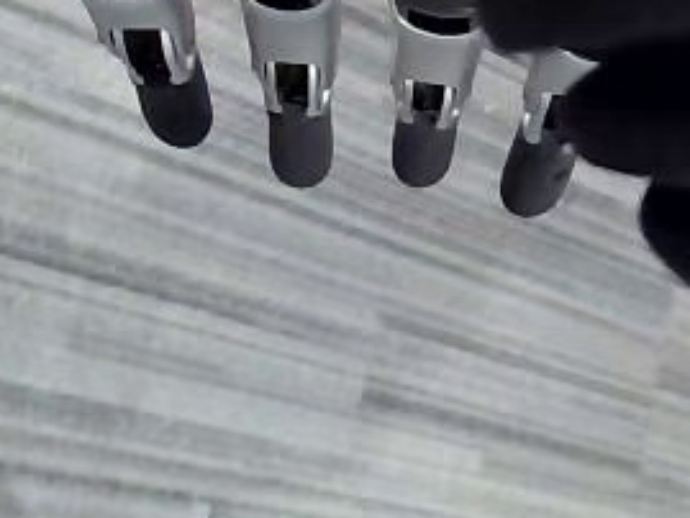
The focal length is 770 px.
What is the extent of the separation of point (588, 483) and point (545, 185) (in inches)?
24.69

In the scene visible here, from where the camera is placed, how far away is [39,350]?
0.59 m

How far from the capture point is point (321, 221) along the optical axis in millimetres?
673

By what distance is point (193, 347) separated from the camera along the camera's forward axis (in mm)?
626

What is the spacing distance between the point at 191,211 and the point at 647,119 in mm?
587

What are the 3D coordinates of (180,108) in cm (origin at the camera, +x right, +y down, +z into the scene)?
(-3.4, -3.1, 17.5)

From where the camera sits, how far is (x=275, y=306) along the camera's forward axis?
0.65 meters

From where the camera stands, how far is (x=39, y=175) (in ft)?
1.99

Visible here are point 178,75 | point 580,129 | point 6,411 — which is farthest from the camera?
point 6,411

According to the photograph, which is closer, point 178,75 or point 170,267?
point 178,75

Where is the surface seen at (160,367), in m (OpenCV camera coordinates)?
(-0.138, 0.085, 0.616)

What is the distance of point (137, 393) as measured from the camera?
60.8 centimetres

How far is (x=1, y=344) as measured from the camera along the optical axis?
0.58 metres

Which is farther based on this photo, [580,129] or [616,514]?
[616,514]

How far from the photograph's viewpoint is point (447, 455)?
2.257 ft

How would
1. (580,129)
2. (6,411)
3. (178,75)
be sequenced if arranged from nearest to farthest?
1. (580,129)
2. (178,75)
3. (6,411)

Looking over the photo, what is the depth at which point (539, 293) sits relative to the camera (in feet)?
2.43

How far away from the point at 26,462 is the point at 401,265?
1.070ft

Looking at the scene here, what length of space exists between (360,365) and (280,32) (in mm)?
530

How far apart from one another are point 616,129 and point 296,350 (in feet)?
1.93

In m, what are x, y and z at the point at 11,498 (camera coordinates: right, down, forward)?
(-0.229, 0.169, 0.574)

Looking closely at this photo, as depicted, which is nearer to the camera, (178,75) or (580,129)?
(580,129)
